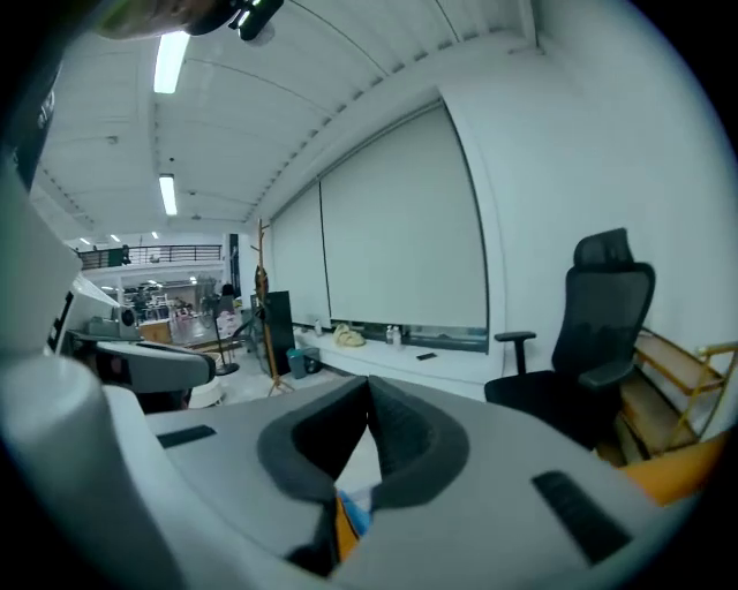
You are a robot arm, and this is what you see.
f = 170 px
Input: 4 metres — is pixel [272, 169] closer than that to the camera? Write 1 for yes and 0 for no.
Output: 1
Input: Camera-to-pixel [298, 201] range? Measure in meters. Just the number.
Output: 2.47
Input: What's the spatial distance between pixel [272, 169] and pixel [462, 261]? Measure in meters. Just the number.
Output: 2.86
